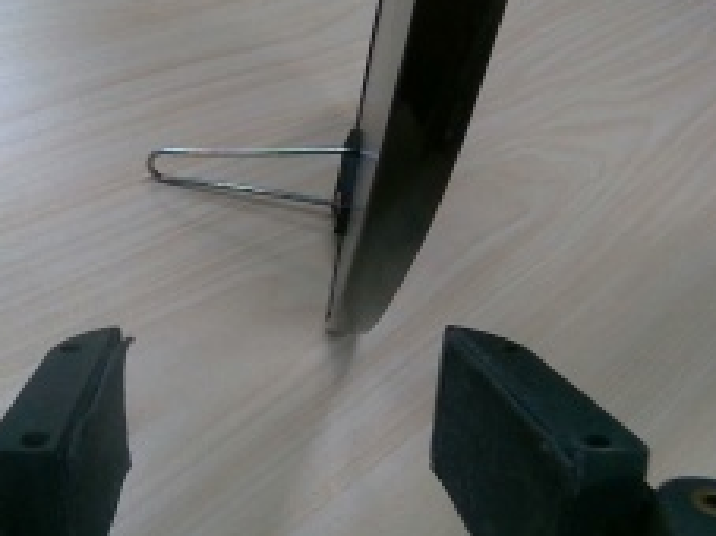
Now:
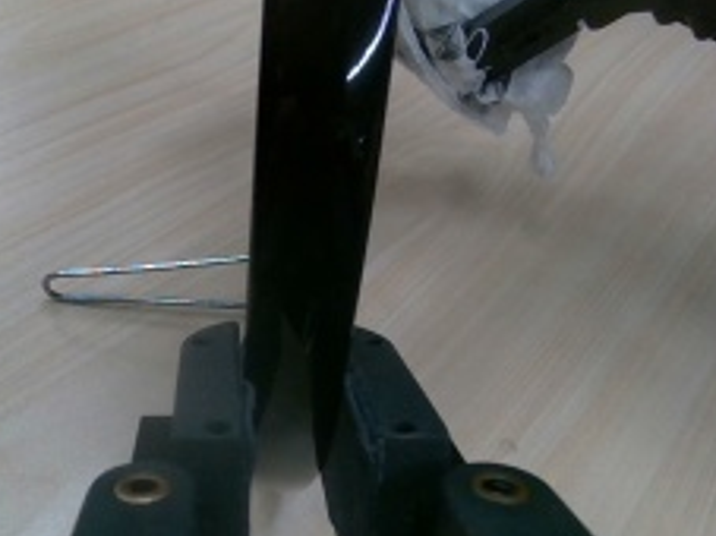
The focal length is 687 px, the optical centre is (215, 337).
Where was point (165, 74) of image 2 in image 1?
[273, 42]
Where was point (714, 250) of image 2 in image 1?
out of view
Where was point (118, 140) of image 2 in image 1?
[224, 99]
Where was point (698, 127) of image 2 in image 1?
out of view
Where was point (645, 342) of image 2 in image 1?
out of view
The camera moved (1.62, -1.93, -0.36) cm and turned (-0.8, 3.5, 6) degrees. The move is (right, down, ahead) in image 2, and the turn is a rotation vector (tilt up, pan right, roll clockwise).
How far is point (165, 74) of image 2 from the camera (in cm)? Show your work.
Same point in image 1: (273, 42)
Lens distortion: small
Without the rotation = (273, 42) rotated by (0.8, -3.5, -6) degrees = (199, 29)
Disparity in y = 29 - 74 = -45 px
Pixels from centre = 29 - 337 = -308 px
Depth = (focal length × move down - pixels from centre × move ahead) / disparity = (687 × (-1.93) - (-308) × (-0.36)) / (-45) = (-1325.91 - 110.88) / (-45) = -1436.79 / (-45) = 31.9 cm
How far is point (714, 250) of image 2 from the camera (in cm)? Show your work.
Same point in image 1: out of view, so can't triangulate
Depth by eye ≈ 31.6 cm
